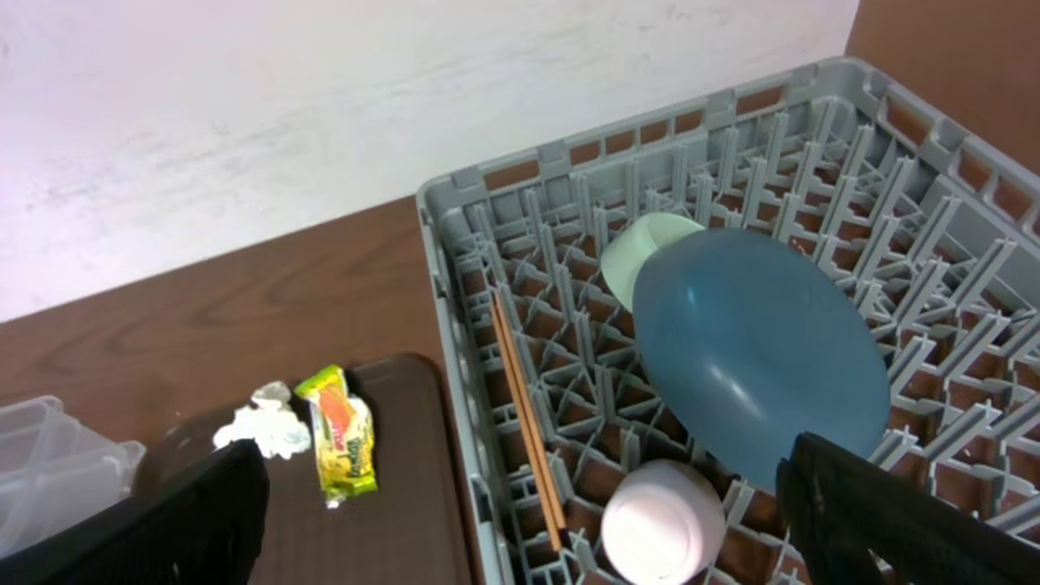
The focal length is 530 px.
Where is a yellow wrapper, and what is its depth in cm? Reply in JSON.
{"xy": [342, 415], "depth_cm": 48.7}
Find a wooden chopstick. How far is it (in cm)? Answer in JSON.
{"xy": [517, 390], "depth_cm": 46.0}
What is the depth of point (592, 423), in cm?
43.8
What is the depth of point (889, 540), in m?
0.070
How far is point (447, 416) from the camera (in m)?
0.486
